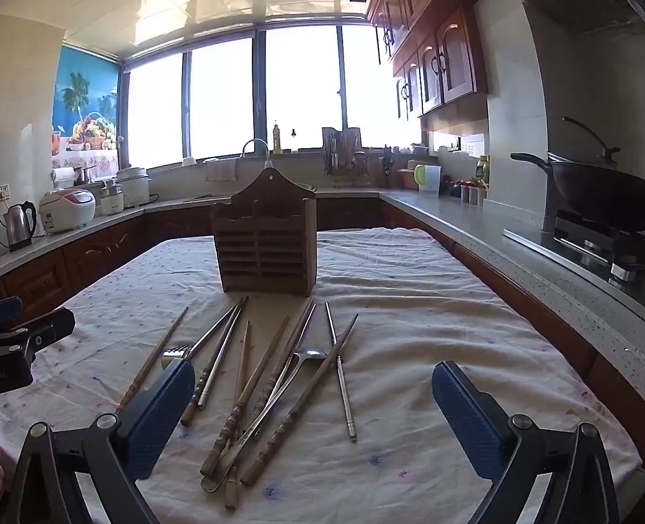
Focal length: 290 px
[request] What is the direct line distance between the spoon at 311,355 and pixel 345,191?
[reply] Somewhere around 1.400 meters.
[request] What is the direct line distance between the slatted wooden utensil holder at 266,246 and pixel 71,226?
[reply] Somewhere around 1.332 meters.
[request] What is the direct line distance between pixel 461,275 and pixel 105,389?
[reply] Somewhere around 0.542 meters.
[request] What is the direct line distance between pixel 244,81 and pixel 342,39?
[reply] Somewhere around 0.881 meters.
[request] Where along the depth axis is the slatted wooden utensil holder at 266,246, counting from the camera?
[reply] That's 0.397 meters.
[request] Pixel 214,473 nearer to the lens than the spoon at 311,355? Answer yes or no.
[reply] yes
